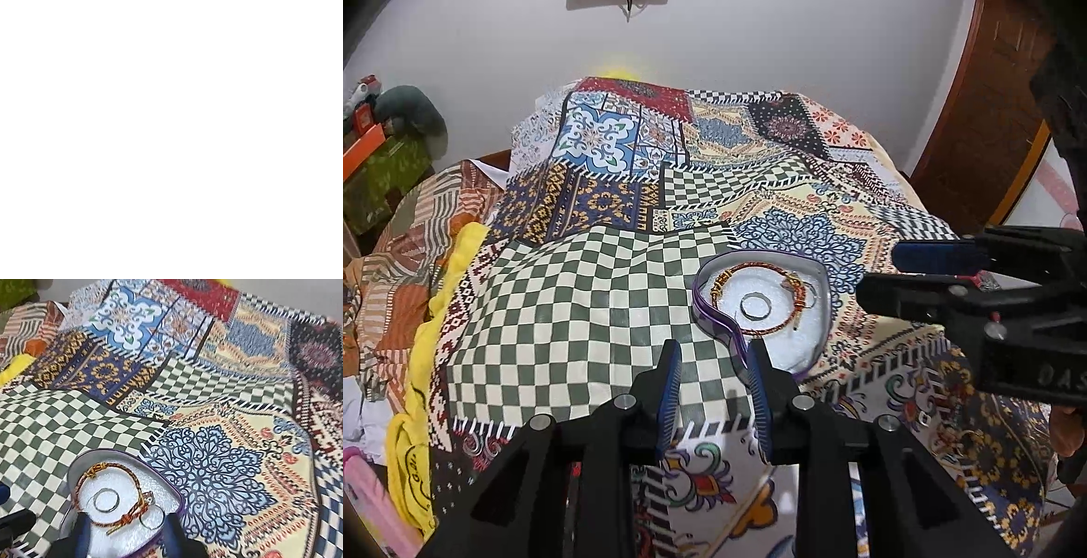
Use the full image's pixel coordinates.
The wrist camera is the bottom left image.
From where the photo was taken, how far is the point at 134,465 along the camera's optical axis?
0.20 meters

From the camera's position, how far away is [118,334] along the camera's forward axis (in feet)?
1.33

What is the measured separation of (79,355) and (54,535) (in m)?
0.28

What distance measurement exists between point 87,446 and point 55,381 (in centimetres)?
16.0

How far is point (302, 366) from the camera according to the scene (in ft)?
1.52

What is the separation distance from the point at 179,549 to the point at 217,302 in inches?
22.46

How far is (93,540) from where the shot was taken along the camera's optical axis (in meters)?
0.16

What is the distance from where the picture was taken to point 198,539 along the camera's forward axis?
180 millimetres

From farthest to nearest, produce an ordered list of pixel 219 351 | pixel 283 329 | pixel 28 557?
pixel 283 329 → pixel 219 351 → pixel 28 557

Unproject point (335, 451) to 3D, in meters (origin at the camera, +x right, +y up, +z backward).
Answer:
(0.216, -0.031, -0.268)

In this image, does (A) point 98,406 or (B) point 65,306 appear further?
(B) point 65,306

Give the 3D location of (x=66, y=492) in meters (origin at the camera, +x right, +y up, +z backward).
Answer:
(-0.099, -0.069, -0.212)

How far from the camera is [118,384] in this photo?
13.44 inches

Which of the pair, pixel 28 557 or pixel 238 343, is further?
pixel 238 343

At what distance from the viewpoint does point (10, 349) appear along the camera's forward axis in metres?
0.71

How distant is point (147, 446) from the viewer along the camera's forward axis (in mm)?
238

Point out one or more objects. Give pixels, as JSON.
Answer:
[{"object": "thin hoop", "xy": [152, 518]}]

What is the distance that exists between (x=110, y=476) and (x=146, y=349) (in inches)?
10.38
